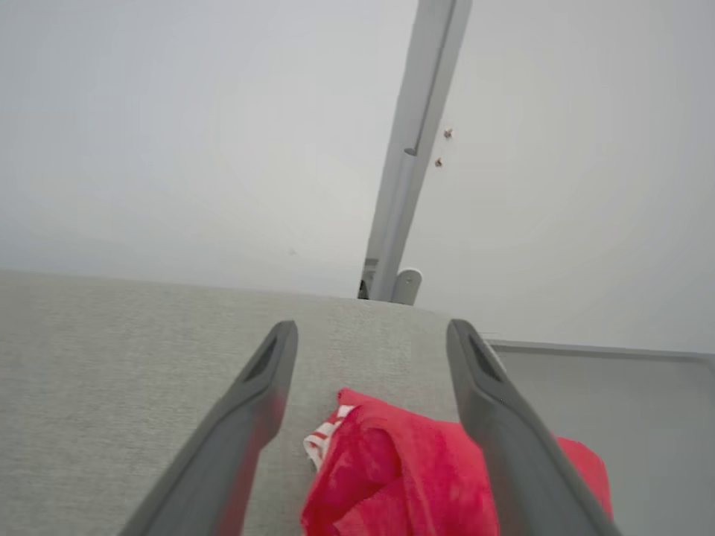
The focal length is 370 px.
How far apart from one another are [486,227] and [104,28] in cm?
54.5

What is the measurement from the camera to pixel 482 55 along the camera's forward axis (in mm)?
445

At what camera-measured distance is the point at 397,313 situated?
412mm

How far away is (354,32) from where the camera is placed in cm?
36.5

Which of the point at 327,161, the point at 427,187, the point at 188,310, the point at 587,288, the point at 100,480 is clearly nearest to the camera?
the point at 100,480

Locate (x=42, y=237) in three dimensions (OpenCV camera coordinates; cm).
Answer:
(-37.4, -3.7, 43.1)

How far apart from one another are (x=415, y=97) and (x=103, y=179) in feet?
1.240

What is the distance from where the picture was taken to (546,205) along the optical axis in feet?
1.952

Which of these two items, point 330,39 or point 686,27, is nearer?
point 330,39

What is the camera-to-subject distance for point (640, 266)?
2.338 feet

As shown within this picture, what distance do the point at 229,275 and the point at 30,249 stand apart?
23.2 centimetres

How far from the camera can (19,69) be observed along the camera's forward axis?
0.331 metres

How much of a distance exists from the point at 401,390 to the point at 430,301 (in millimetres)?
373

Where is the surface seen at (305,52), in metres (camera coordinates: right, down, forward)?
(-0.052, -0.218, 0.367)

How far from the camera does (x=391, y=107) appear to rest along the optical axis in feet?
1.376

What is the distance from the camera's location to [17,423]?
23.4cm

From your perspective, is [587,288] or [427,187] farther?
[587,288]
